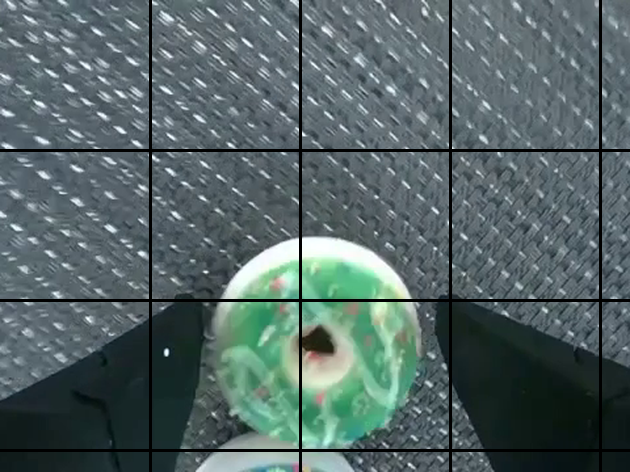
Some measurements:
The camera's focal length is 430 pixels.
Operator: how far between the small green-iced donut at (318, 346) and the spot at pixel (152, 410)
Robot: 4 cm.
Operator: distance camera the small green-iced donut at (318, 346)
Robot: 9 cm.
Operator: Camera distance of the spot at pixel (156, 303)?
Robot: 10 cm.
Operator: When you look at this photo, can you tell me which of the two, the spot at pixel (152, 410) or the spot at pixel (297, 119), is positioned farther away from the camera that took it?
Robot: The spot at pixel (297, 119).
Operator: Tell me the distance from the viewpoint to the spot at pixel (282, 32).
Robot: 10 cm.
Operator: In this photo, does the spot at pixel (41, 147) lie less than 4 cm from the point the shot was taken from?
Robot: No.
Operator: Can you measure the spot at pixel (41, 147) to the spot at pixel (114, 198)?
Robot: 2 cm.
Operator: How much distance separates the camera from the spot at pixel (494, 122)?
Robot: 10 cm.
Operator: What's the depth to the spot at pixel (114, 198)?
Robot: 10 cm.
